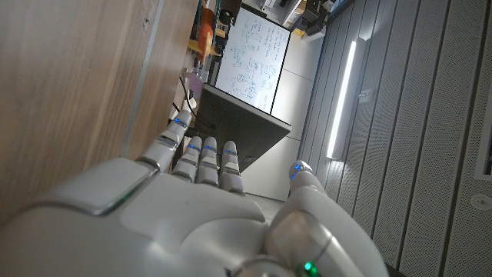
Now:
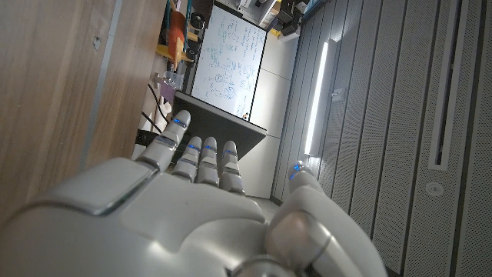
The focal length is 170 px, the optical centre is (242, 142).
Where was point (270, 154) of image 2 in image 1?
[289, 156]
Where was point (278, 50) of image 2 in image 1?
[301, 50]
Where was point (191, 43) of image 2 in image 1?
[219, 39]
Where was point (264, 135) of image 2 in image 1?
[287, 132]
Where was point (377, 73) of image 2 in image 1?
[413, 72]
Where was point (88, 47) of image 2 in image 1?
[140, 26]
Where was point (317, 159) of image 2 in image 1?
[340, 163]
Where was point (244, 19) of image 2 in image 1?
[268, 19]
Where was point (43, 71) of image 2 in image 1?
[107, 41]
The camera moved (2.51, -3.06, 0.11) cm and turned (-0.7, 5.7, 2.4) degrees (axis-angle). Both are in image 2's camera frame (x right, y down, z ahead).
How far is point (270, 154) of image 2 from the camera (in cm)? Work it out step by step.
In image 1: (289, 156)
Lens distortion: small
Corrected for the turn = (289, 156) rotated by (0.7, -5.7, -2.4) degrees = (272, 152)
Parallax in x = 272 - 270 = 2 px, too small to triangulate
Estimated depth: about 253.7 cm
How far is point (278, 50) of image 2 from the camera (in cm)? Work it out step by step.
In image 1: (301, 50)
Lens distortion: small, but non-square pixels can throw off triangulation
Estimated depth: about 247.8 cm
